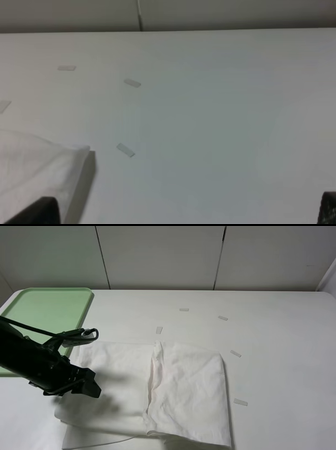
What's the along-axis gap between the gripper tips and the shirt at 32,161 (cm)? Answer: 27.0
How far to the left or right of where the gripper is pointing is the shirt at 32,161 (cm)? Count right as positive. Answer: -17.7
